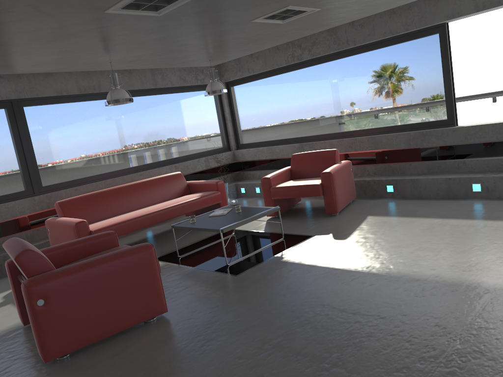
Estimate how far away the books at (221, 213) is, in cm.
579.5
